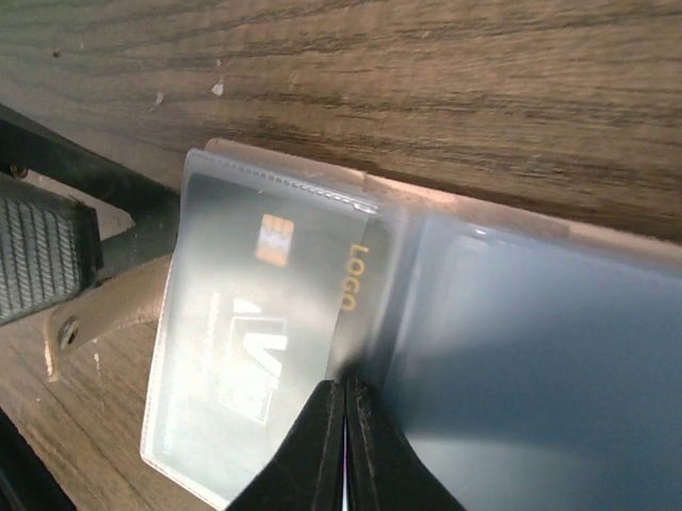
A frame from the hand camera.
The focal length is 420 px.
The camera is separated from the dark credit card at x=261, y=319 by 11.3 cm.
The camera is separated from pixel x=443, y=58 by 8.6 cm.
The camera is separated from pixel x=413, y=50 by 9.0 cm.
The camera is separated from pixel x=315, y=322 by 10.3 cm.
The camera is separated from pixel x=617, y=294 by 6.9 cm.
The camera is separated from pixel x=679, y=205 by 6.5 cm.
